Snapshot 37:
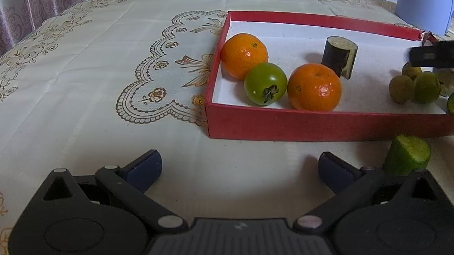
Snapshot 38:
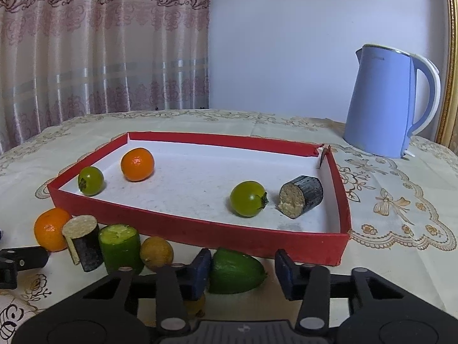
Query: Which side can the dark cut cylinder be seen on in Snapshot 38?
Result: left
